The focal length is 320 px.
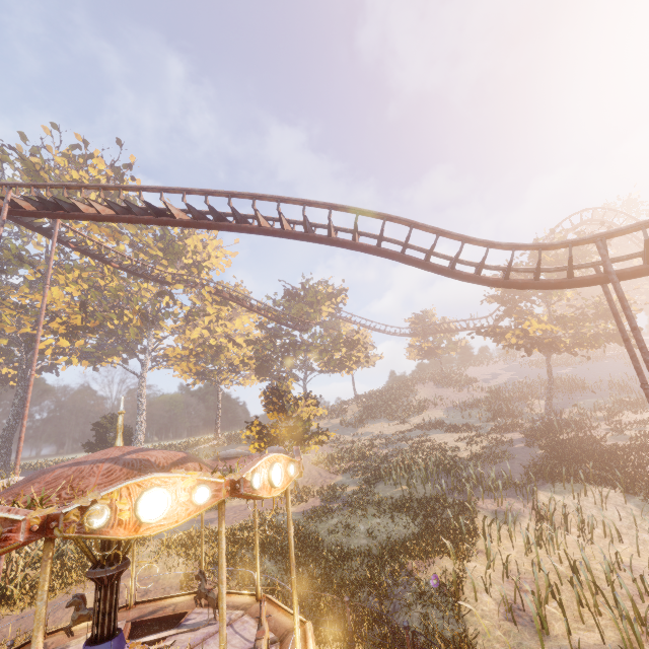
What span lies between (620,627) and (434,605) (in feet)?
14.1

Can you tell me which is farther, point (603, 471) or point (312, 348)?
point (312, 348)

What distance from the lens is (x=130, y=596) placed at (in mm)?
9070

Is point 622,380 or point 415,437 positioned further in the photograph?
point 622,380

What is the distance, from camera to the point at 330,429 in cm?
4256

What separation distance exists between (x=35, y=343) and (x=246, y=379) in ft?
128

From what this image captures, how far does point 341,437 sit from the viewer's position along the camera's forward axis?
37344 millimetres

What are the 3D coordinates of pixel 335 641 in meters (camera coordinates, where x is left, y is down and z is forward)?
(-0.31, 9.08, 9.30)

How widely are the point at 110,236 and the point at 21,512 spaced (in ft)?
140

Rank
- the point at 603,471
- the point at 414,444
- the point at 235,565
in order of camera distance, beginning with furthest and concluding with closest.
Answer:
the point at 414,444 > the point at 603,471 > the point at 235,565

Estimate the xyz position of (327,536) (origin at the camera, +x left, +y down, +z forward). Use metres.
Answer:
(-0.12, 9.73, 14.86)

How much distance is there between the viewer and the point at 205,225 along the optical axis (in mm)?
12750

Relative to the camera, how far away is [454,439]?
2881 centimetres

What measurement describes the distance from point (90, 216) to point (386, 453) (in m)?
25.4

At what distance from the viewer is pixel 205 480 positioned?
14.4 feet

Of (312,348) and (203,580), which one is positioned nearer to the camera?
(203,580)

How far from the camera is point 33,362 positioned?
1373 cm

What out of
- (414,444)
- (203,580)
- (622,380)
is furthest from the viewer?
(622,380)

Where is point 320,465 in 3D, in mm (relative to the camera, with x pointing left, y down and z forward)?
(299, 11927, 27359)

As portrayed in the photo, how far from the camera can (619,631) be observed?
23.4ft

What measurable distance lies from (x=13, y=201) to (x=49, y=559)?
18414 millimetres

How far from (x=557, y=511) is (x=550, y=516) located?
1.22ft

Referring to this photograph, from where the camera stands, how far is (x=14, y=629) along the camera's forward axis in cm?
989
